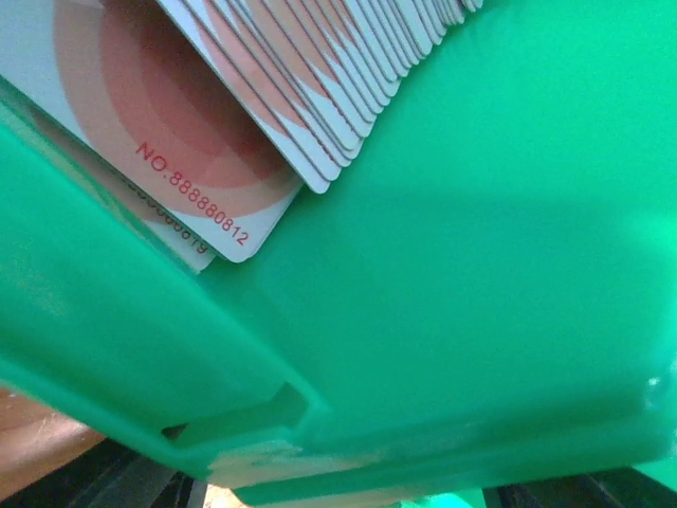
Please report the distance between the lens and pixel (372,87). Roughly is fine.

roughly 91 mm

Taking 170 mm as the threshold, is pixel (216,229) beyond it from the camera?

no

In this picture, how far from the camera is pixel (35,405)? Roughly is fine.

roughly 75 mm

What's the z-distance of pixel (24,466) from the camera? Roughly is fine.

roughly 76 mm

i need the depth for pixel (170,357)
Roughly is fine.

roughly 52 mm

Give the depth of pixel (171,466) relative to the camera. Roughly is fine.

roughly 64 mm

